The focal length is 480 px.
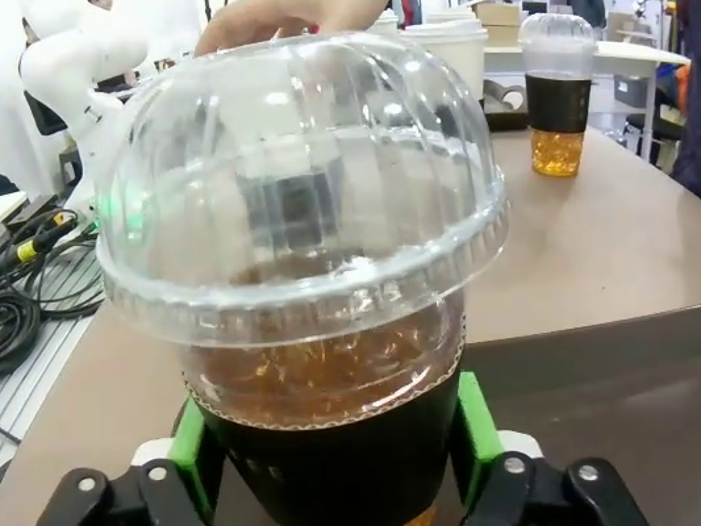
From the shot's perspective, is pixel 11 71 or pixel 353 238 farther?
pixel 11 71

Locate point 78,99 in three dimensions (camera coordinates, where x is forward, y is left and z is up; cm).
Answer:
(67.7, 45.6, 27.5)

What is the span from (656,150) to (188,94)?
3.31m

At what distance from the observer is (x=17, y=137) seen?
272.3 cm

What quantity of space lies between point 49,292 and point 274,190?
2.551 ft

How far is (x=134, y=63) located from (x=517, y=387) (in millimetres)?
837

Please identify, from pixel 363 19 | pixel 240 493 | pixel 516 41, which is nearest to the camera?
pixel 240 493

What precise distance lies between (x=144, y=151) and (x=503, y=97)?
826mm

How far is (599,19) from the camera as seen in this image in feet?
15.95

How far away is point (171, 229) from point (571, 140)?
19.13 inches

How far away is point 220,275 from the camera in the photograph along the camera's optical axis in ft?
0.24

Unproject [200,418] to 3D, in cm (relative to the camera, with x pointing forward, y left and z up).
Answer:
(11.7, 3.9, -4.1)

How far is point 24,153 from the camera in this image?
2824 mm

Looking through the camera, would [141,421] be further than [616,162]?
No

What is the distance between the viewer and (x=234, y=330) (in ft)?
0.23

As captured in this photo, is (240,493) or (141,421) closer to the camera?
(240,493)

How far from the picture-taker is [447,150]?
81 millimetres

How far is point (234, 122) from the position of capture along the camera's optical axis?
7.3 centimetres

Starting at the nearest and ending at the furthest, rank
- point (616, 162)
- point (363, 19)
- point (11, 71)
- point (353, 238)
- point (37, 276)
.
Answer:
point (353, 238) < point (363, 19) < point (616, 162) < point (37, 276) < point (11, 71)

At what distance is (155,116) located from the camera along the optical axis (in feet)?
0.25

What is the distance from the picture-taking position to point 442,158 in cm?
8.0

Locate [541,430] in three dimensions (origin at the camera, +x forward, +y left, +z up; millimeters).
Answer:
(212, -94, -82)

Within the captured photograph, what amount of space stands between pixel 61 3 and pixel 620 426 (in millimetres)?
989
